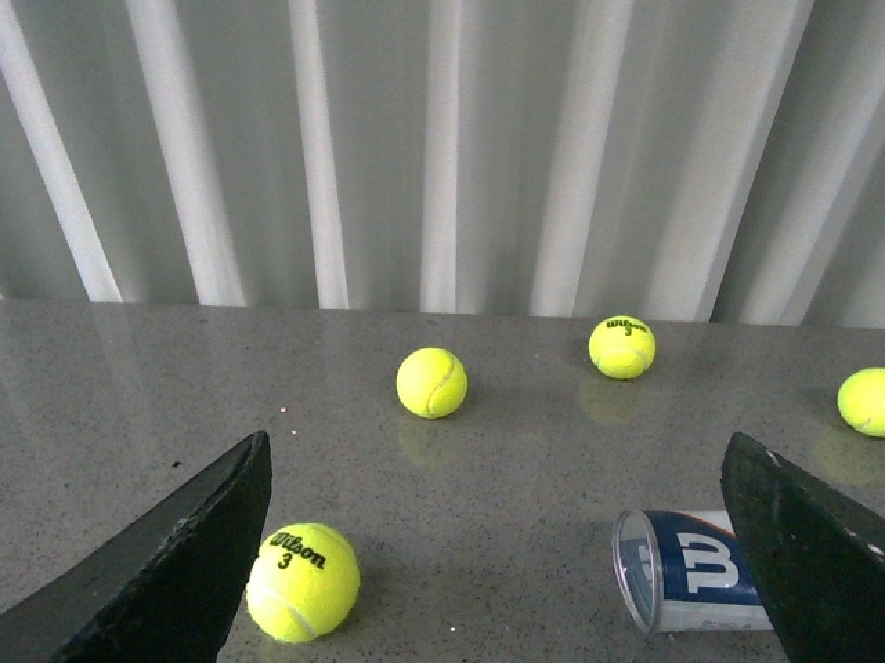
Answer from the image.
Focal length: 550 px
(1) How far must the jaws travel forward to reach the level of the can near (681, 565)? Roughly is fine. Write numbers in words.
Solution: One hundred twenty-five millimetres.
(2) In the wrist-mounted camera's frame, is an up or a down shift needed to point at the can near (681, 565)?
Solution: Down.
(3) Compute the lateral displacement of the can near (681, 565) from the center of the fingertips. Roughly is fine. Write numbers in words.
Solution: Right by one hundred twenty-six millimetres.
